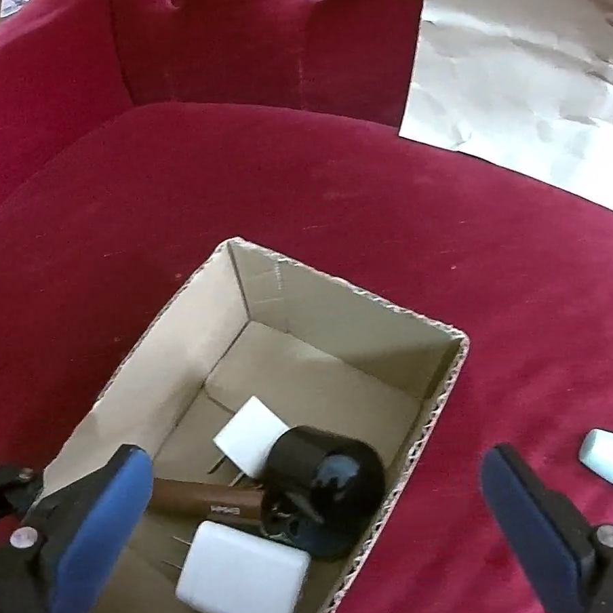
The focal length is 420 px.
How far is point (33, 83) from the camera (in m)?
0.343
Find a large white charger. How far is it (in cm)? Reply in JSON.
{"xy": [242, 578], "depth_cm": 15.0}
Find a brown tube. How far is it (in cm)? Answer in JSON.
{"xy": [204, 498], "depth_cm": 17.4}
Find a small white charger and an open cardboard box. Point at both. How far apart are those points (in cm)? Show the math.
Small white charger: at (249, 436), depth ≈ 18.4 cm
Open cardboard box: at (346, 293), depth ≈ 17.7 cm
Gap in the image plane ≈ 7.7 cm
Depth gap = 18.4 − 17.7 = 0.7 cm
Straight-line distance = √(gap in the image plane² + depth gap²) = √(7.7² + 0.7²) = 7.7 cm
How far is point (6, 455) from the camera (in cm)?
20.8
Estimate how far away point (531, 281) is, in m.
0.254
